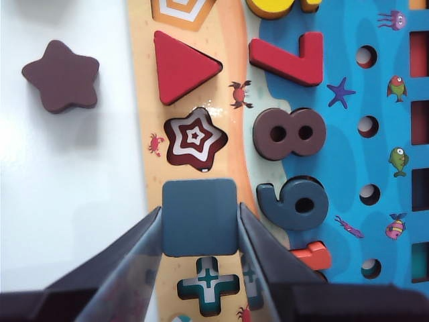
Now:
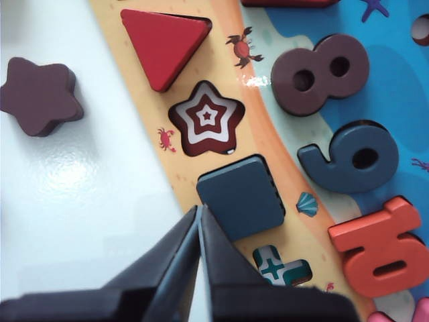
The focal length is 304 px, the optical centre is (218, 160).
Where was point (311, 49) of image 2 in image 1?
[288, 113]
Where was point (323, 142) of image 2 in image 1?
[277, 184]
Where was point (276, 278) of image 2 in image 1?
[208, 286]
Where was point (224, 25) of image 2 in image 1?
[231, 72]
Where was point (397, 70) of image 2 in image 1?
[342, 148]
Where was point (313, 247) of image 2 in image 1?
hidden
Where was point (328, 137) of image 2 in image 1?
[282, 182]
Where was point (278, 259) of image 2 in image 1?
[215, 270]
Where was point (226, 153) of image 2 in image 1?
[201, 170]
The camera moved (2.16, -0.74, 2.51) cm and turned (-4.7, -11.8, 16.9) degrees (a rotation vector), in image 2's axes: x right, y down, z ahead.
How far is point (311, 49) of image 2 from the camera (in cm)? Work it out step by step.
Match in image 1: (288, 113)
Lens distortion: small
With the camera's turn undone = (288, 113) rotated by (4.7, 11.8, -16.9) degrees = (337, 53)
Shift in x = 337 - 311 = 26 px
Pixels from centre = 337 - 218 = 119 px
Depth = (focal length * move right - pixels from centre * move ahead) / shift = (304 * 2.16 - 119 * 2.51) / 26 = (656.64 - 298.69) / 26 = 357.95 / 26 = 13.8 cm
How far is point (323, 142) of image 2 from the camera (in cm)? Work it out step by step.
Match in image 1: (277, 184)
Lens distortion: small
With the camera's turn undone = (277, 184) rotated by (4.7, 11.8, -16.9) degrees = (346, 131)
Shift in x = 346 - 323 = 23 px
Pixels from centre = 346 - 218 = 128 px
Depth = (focal length * move right - pixels from centre * move ahead) / shift = (304 * 2.16 - 128 * 2.51) / 23 = (656.64 - 321.28) / 23 = 335.36 / 23 = 14.6 cm
